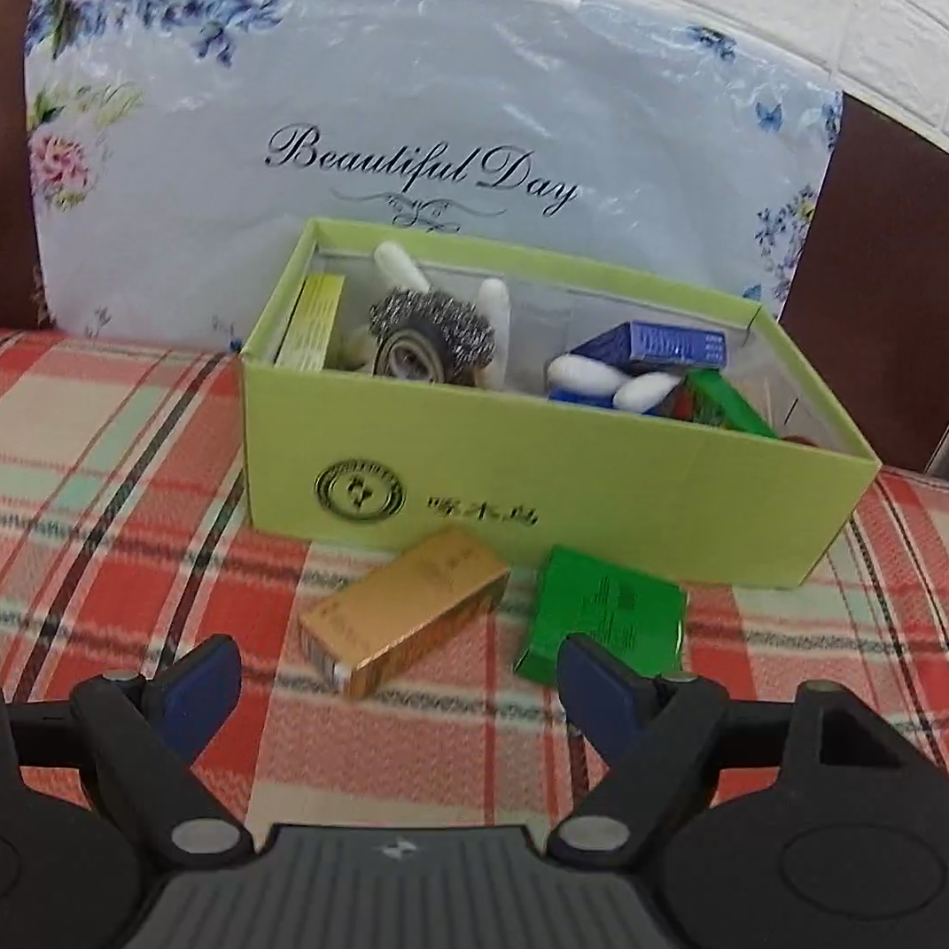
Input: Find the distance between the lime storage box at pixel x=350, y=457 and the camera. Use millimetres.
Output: 249 millimetres
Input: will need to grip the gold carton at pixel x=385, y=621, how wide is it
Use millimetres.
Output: 35 millimetres
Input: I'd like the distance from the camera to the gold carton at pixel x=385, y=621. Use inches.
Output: 8.9 inches
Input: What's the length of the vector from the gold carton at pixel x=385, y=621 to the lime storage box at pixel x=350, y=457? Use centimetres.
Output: 6.4 centimetres
